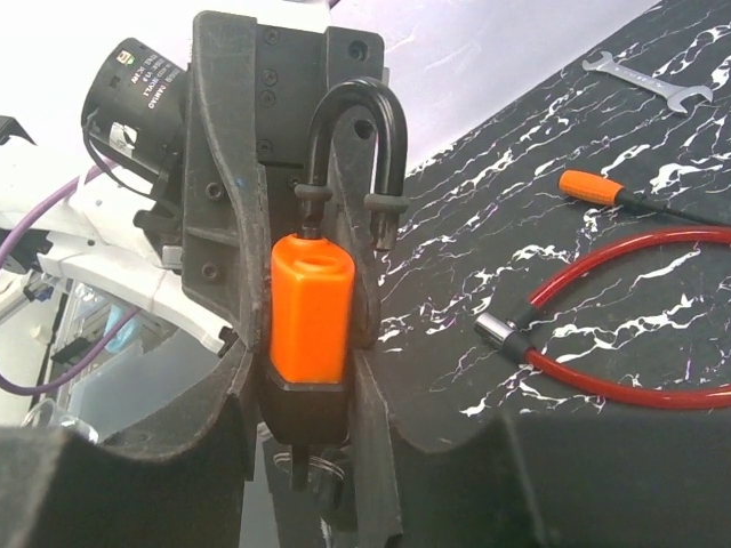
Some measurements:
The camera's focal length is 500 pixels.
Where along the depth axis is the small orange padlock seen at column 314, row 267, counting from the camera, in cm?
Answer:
Around 11.0 cm.
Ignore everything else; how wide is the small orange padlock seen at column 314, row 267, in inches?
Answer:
Around 0.7 in.
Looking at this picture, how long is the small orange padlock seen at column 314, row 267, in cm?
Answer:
Around 3.5 cm.
